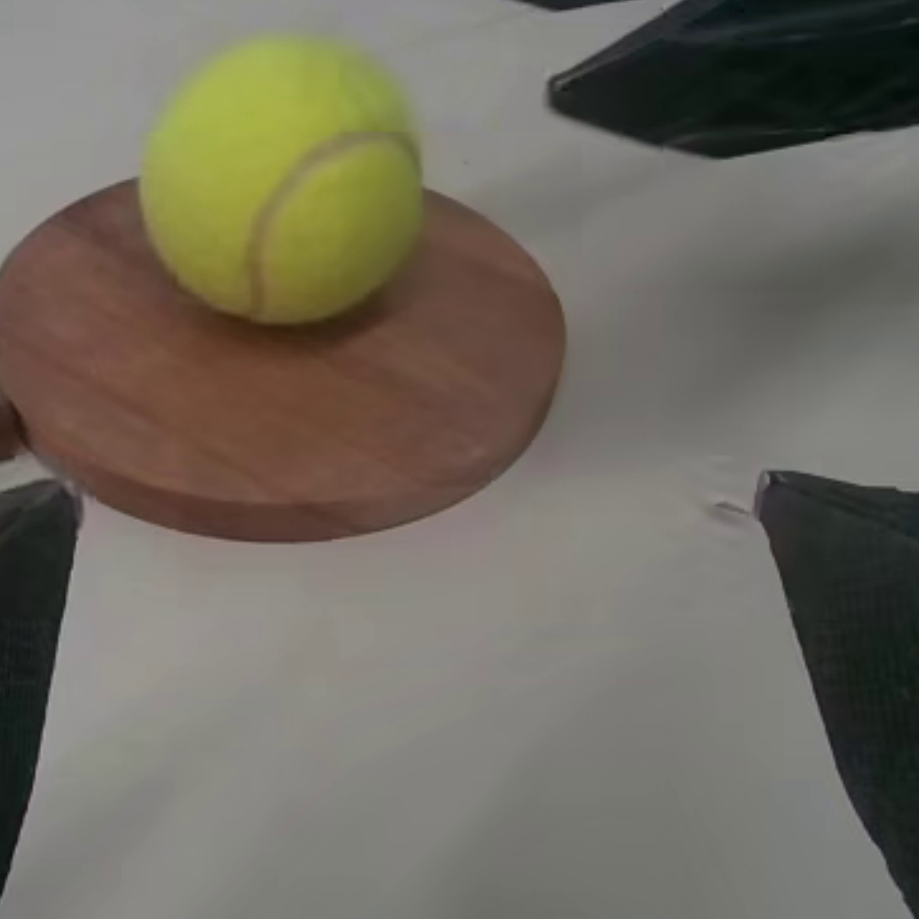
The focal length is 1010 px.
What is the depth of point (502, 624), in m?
0.191
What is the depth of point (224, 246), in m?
0.214
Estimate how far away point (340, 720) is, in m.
0.174
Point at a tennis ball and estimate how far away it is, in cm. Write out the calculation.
Position in the image: (282, 178)
Edge pixels: (281, 36), (281, 322)
Size in pixels = 322 - 36 = 286 px
Actual size ~ 6.2 cm
Depth = focal length * actual size / size in pixels = 1010 * 6.2 / 286 = 21.9 cm
